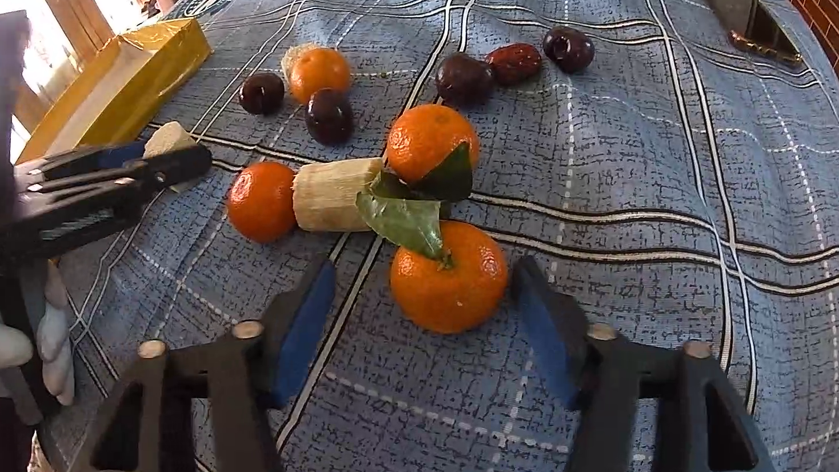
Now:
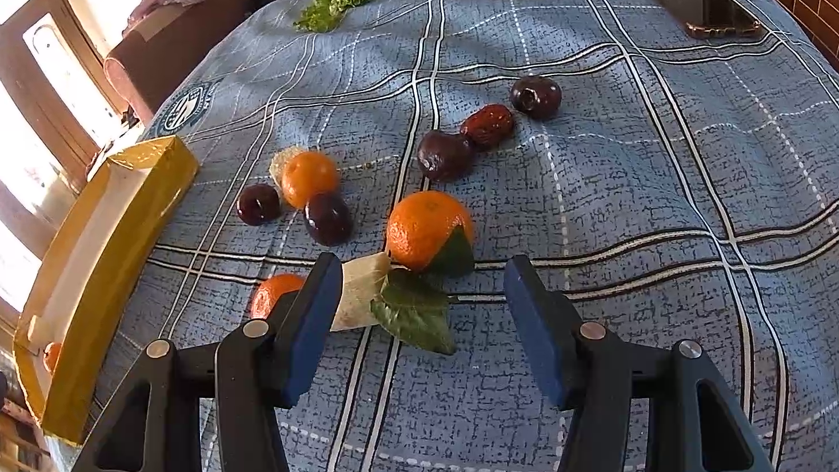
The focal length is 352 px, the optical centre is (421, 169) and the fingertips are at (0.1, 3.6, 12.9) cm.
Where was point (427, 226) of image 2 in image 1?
[432, 137]
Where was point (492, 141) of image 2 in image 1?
[515, 79]
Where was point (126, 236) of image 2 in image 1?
[120, 110]
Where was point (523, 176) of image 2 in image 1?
[539, 121]
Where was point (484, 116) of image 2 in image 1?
[513, 51]
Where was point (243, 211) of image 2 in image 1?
[245, 97]
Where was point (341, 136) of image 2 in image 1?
[362, 43]
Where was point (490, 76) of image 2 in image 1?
[526, 19]
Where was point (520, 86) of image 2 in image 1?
[555, 33]
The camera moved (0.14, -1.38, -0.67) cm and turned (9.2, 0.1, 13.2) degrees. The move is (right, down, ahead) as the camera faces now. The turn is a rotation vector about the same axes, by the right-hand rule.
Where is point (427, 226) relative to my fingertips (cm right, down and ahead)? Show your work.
Same point in image 1: (432, 137)
Lens distortion: small
Without the rotation = (432, 137) rotated by (-9.2, -0.1, -13.2) degrees = (430, 192)
Shift in y = 192 - 226 = -34 px
Pixels from centre = 192 - 169 = 23 px
Depth = (focal length × move down - pixels from centre × move ahead) / shift = (352 × (-1.38) - 23 × (-0.67)) / (-34) = (-485.76 - (-15.41)) / (-34) = -470.35 / (-34) = 13.8 cm
Right of the camera = (x - centre x) × depth / focal length = (427 - 421) × 13.8 / 352 = 0.2 cm
Down from the camera = (y - centre y) × depth / focal length = (226 - 169) × 13.8 / 352 = 2.2 cm
From the fingertips = (right, down, depth) - fingertips = (0.2, 2.2, 13.8) - (0.1, 3.6, 12.9) = (0.1, -1.4, 0.9) cm
Would closing now pinch that exact spot? maybe
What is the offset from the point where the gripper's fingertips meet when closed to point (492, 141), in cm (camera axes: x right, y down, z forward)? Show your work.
Same point in image 1: (515, 79)
Lens distortion: too large to triangulate
Depth by eye ≈ 18.6 cm
Right of the camera = (x - centre x) × depth / focal length = (492 - 421) × 18.6 / 352 = 3.8 cm
Down from the camera = (y - centre y) × depth / focal length = (141 - 169) × 18.6 / 352 = -1.5 cm
From the fingertips = (right, down, depth) - fingertips = (3.8, -1.5, 18.6) - (0.1, 3.6, 12.9) = (3.7, -5.1, 5.7) cm
Would closing now pinch that exact spot? no
